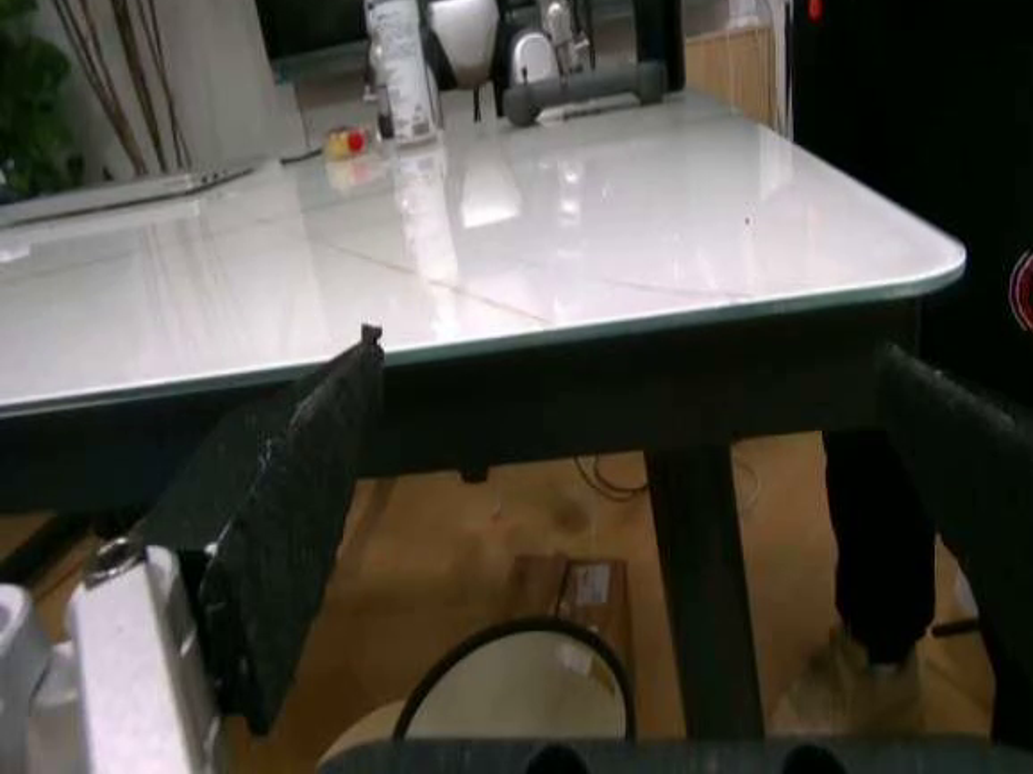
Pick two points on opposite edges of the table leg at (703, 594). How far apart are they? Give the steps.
Real span ≈ 3.9 cm
Edges: (668, 599), (746, 589)
Span in the image = √((746 − 668)² + (599 − 589)²) = 79 px
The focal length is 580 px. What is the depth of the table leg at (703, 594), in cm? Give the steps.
Distance from the camera = focal length × real span ÷ span in the image = 580 × 3.9 ÷ 79 = 28.6 cm
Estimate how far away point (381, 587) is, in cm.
137.0
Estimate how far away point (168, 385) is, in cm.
21.3
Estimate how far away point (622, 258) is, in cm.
24.8
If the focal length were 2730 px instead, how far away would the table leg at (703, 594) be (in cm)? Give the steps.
Distance from the camera = focal length × real span ÷ span in the image = 2730 × 3.9 ÷ 79 = 134.8 cm
